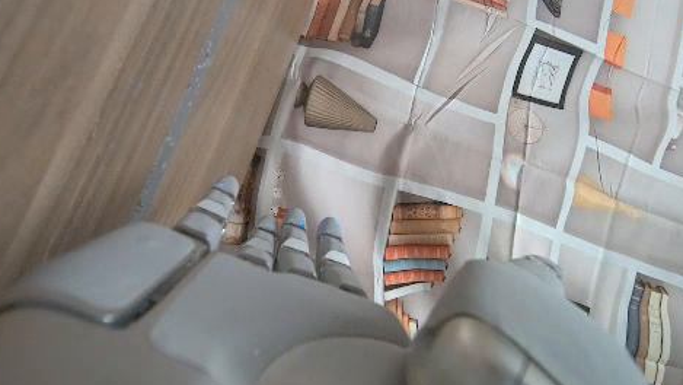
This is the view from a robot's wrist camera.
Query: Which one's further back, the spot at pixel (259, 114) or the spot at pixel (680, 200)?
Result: The spot at pixel (680, 200).
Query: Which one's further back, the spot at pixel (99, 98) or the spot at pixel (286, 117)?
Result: The spot at pixel (286, 117).
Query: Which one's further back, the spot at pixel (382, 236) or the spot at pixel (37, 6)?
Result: The spot at pixel (382, 236).
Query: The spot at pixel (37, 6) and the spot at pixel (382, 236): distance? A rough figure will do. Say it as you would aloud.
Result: Forty-seven centimetres.
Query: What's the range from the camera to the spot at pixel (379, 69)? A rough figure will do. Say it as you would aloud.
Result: Fifty-three centimetres.
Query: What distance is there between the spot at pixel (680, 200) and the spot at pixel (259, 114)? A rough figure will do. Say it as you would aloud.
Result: Seventy-five centimetres.
